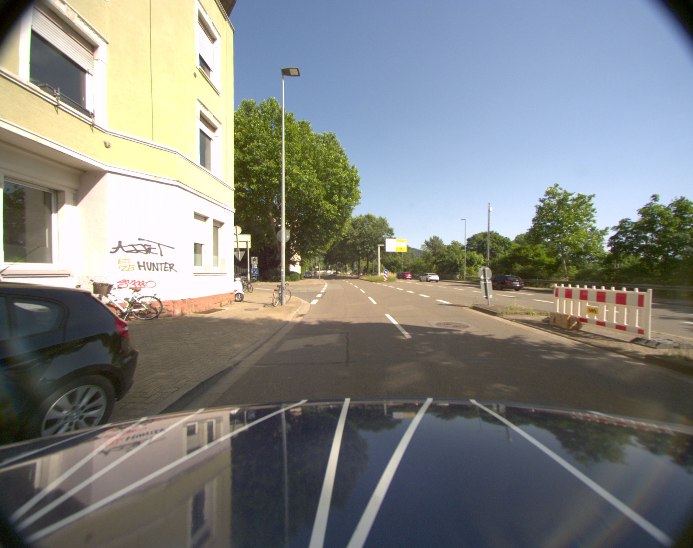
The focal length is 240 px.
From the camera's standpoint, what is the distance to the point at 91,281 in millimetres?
6357

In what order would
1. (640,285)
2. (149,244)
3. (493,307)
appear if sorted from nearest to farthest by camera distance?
(149,244)
(493,307)
(640,285)

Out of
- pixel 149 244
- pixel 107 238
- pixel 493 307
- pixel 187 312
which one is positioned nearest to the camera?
pixel 107 238

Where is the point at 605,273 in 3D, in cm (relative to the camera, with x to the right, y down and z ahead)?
(2115, -30, 1998)

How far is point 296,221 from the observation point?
1510 inches

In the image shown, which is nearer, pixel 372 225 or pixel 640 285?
pixel 640 285

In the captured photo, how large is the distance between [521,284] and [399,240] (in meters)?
25.5

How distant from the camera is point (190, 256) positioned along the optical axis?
26.4 ft

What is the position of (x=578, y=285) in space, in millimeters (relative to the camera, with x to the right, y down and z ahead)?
(20185, 770, 21286)

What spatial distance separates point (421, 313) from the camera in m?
9.21

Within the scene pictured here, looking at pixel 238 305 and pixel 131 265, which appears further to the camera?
pixel 238 305

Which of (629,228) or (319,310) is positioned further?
(629,228)

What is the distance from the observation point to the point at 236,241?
18.0m

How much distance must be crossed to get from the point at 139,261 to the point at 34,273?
1.93 m

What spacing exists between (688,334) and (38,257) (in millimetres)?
16976

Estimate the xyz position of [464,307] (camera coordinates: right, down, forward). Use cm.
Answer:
(505, 133, 1057)

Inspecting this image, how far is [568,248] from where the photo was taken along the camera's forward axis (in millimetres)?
26394

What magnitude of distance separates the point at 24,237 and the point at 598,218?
36088mm

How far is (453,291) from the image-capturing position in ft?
62.2

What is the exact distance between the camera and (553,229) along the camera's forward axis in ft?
76.3

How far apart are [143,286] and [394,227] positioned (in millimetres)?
41528

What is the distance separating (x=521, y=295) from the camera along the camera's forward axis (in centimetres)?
1638

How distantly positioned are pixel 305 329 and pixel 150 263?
4870 mm
